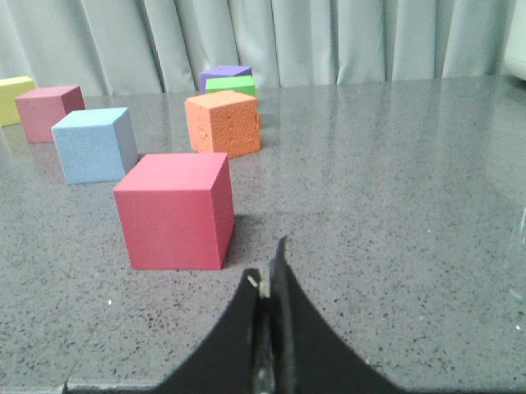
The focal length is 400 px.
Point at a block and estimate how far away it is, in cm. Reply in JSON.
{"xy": [174, 197], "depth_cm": 24.8}
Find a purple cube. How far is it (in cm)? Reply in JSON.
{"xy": [219, 71], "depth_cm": 61.1}
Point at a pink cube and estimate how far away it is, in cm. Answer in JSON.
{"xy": [43, 106], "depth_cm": 52.2}
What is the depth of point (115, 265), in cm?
28.2
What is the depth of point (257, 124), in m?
0.45
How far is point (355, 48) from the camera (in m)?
0.72
